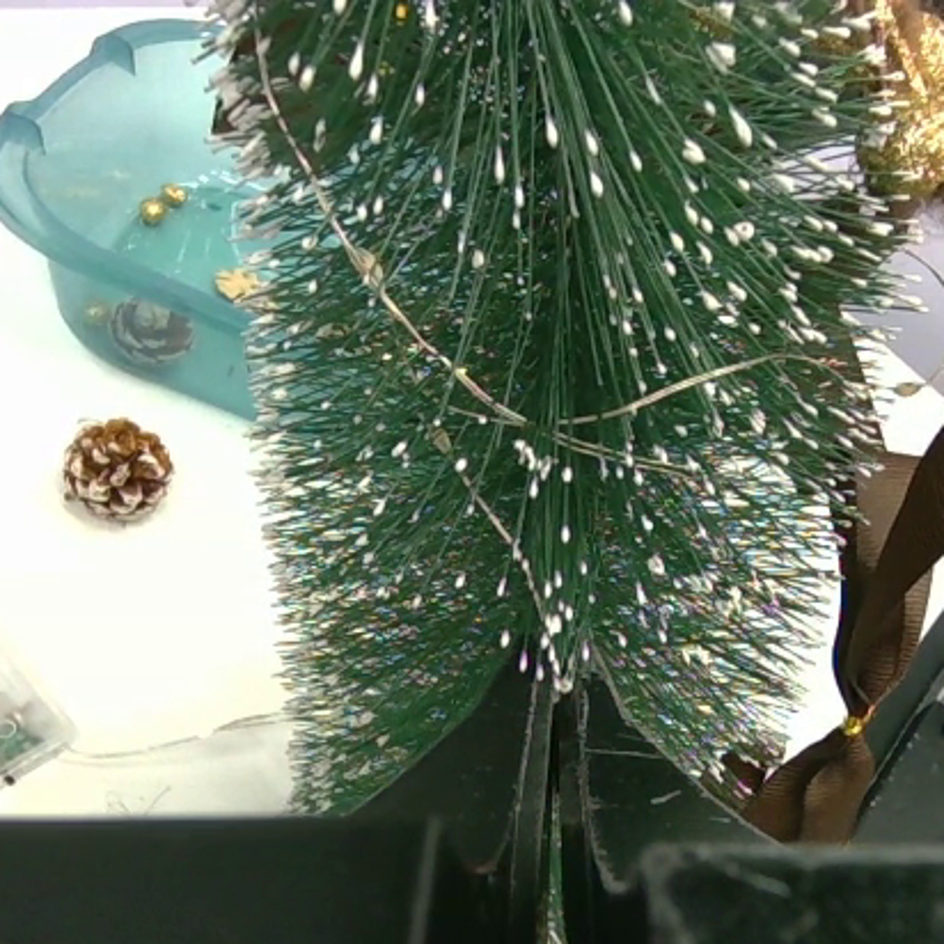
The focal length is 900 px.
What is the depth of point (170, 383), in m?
0.447
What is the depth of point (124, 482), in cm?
37.7
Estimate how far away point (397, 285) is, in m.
0.114
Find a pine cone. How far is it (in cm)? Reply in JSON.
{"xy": [115, 463], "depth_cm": 37.7}
